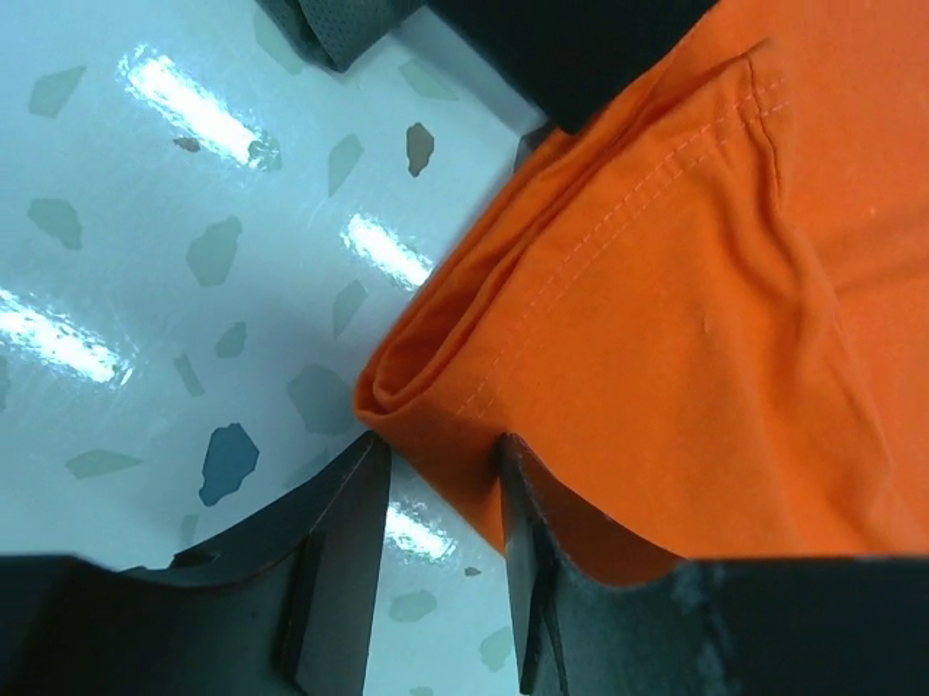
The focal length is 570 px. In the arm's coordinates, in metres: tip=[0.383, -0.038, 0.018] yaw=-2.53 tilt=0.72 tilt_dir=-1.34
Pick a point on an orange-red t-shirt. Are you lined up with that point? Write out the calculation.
Orange-red t-shirt: pixel (697, 305)
Spot straight below the gripper: (439, 442)
Error right in the picture ~ 0.079 m
Error up in the picture ~ 0.035 m
Picture right, in the arm's axes = (cos(yaw), sin(yaw)) = (cos(-2.53), sin(-2.53)) = (-0.819, -0.574)
Picture up, in the arm's axes = (-sin(yaw), cos(yaw)) = (0.574, -0.819)
Move = error right * picture right + error up * picture up = 0.079 * (-0.819, -0.574) + 0.035 * (0.574, -0.819) = (-0.045, -0.074) m
New position = tip + move = (0.383, -0.038) + (-0.045, -0.074) = (0.338, -0.112) m
Distance to move = sqrt((-0.045)**2 + (-0.074)**2) = 0.087 m
Lined up (within 0.02 m)? 0.087 >= 0.02, so no
